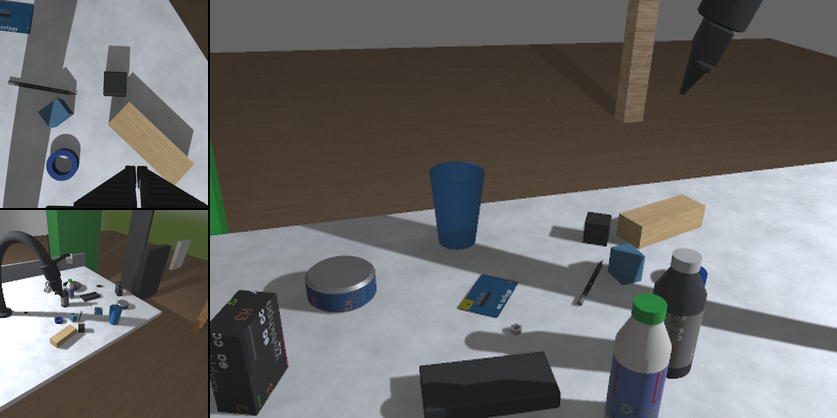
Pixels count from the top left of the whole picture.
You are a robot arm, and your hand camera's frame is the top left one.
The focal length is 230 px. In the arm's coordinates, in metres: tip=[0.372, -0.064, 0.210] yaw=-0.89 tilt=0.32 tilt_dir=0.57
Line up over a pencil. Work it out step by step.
Pencil: at (40, 87)
Where the gripper would land: (125, 140)
Gap right in the image ~ -0.147 m
Gap up in the image ~ 0.084 m
Image right, in the arm's axes = (cos(yaw), sin(yaw)) = (cos(-0.89), sin(-0.89)) = (0.629, -0.777)
Image up, in the arm's axes = (-sin(yaw), cos(yaw)) = (0.777, 0.629)
Move = gap right * image right + gap up * image up = -0.147 * (0.629, -0.777) + 0.084 * (0.777, 0.629) = (-0.027, 0.167) m
Target = tip + move = (0.372, -0.064) + (-0.027, 0.167) = (0.345, 0.103) m
Length of the move = sqrt((-0.027)**2 + 0.167**2) = 0.169 m
Lined up before moving (within 0.02 m)? 0.169 >= 0.02, so no
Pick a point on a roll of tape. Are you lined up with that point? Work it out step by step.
Roll of tape: at (54, 170)
Where the gripper would land: (125, 140)
Gap right in the image ~ -0.115 m
Gap up in the image ~ -0.053 m
Image right, in the arm's axes = (cos(yaw), sin(yaw)) = (cos(-0.89), sin(-0.89)) = (0.629, -0.777)
Image up, in the arm's axes = (-sin(yaw), cos(yaw)) = (0.777, 0.629)
Move = gap right * image right + gap up * image up = -0.115 * (0.629, -0.777) + (-0.053) * (0.777, 0.629) = (-0.114, 0.056) m
Target = tip + move = (0.372, -0.064) + (-0.114, 0.056) = (0.258, -0.008) m
Length of the move = sqrt((-0.114)**2 + 0.056**2) = 0.127 m
Lined up (within 0.02 m)? 0.127 >= 0.02, so no
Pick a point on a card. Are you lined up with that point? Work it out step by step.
Card: at (10, 16)
Where the gripper would land: (125, 140)
Gap right in the image ~ -0.206 m
Gap up in the image ~ 0.209 m
Image right, in the arm's axes = (cos(yaw), sin(yaw)) = (cos(-0.89), sin(-0.89)) = (0.629, -0.777)
Image up, in the arm's axes = (-sin(yaw), cos(yaw)) = (0.777, 0.629)
Move = gap right * image right + gap up * image up = -0.206 * (0.629, -0.777) + 0.209 * (0.777, 0.629) = (0.033, 0.292) m
Target = tip + move = (0.372, -0.064) + (0.033, 0.292) = (0.405, 0.228) m
Length of the move = sqrt(0.033**2 + 0.292**2) = 0.294 m
Lined up (within 0.02 m)? 0.294 >= 0.02, so no
